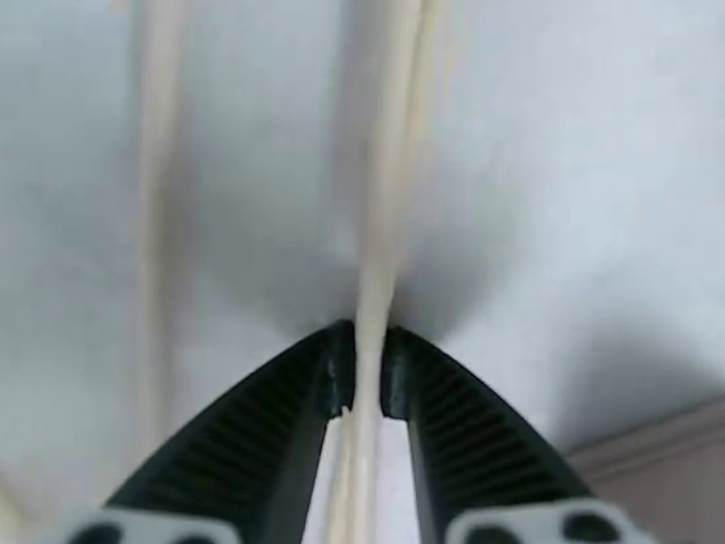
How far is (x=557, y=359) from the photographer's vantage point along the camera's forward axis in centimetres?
12.6

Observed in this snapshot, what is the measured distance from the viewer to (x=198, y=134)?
0.354 feet

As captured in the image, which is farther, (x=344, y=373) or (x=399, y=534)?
(x=399, y=534)

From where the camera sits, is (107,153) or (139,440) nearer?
(107,153)

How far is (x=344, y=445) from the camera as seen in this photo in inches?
5.25

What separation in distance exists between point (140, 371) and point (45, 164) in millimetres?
43

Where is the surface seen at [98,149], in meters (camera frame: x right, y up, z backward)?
(-0.047, 0.022, -0.108)

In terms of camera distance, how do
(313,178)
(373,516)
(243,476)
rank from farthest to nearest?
(373,516)
(313,178)
(243,476)

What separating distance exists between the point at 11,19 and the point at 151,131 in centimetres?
2.7

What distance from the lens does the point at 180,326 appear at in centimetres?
12.1

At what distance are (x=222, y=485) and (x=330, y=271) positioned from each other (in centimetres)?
4.5

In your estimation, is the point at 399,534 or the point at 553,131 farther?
the point at 399,534

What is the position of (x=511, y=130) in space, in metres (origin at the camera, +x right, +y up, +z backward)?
(0.028, 0.026, -0.109)

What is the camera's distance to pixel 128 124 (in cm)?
10.7

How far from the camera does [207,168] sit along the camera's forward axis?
11.0 centimetres

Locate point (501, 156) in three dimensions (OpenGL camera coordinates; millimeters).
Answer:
(26, 22, -111)

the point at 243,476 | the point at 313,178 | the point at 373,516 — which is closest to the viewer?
the point at 243,476

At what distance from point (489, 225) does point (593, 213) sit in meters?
0.02

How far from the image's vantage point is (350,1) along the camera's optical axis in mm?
101

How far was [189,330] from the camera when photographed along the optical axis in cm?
12.1

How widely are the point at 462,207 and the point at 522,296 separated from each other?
2.3 centimetres

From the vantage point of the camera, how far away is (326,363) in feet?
0.37

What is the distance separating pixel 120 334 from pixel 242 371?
0.03 metres
